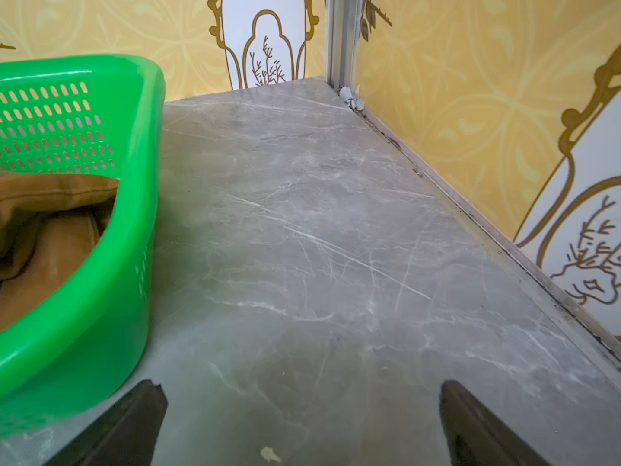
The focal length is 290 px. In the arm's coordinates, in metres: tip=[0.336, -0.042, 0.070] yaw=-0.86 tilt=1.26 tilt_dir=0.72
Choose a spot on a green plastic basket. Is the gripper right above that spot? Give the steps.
Green plastic basket: pixel (53, 115)
Where the gripper would land: (298, 449)
Offset right in the image ≈ -0.215 m
Offset up in the image ≈ 0.218 m
Image right, in the arm's axes = (cos(yaw), sin(yaw)) = (cos(-0.86), sin(-0.86)) = (0.652, -0.758)
Image up, in the arm's axes = (-sin(yaw), cos(yaw)) = (0.758, 0.652)
Move = offset right × image right + offset up × image up = -0.215 × (0.652, -0.758) + 0.218 × (0.758, 0.652) = (0.025, 0.305) m
Goal = tip + move = (0.336, -0.042) + (0.025, 0.305) = (0.361, 0.263) m
Length of the move = √(0.025² + 0.305²) = 0.306 m
Lined up (within 0.02 m)? 0.306 ≥ 0.02, so no
